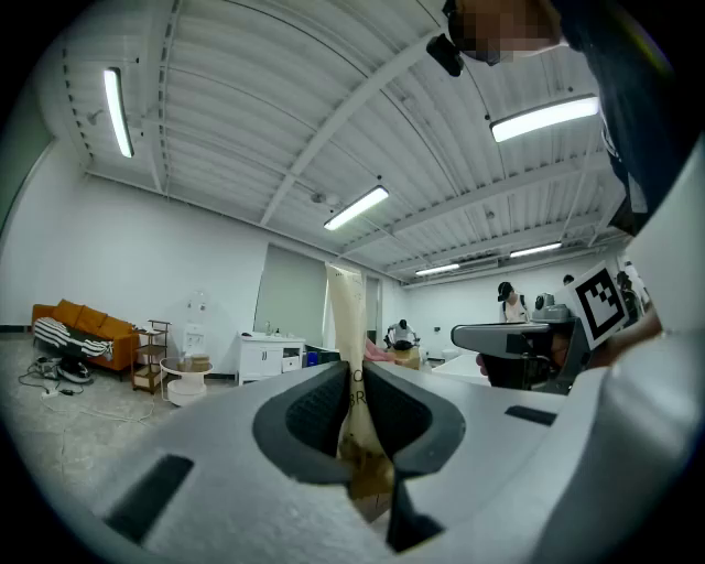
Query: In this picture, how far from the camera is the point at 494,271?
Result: I'd estimate 380.5 centimeters.
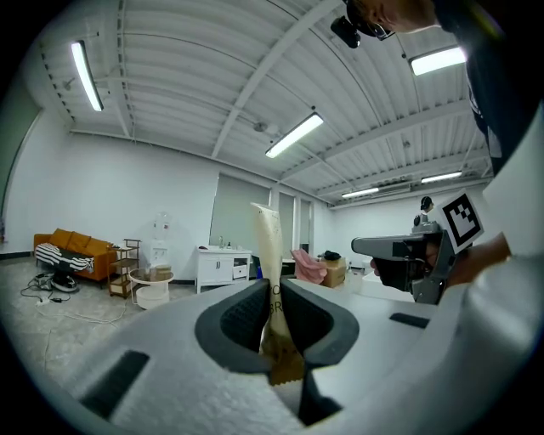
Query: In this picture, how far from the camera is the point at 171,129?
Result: I'd estimate 183.0 centimeters.
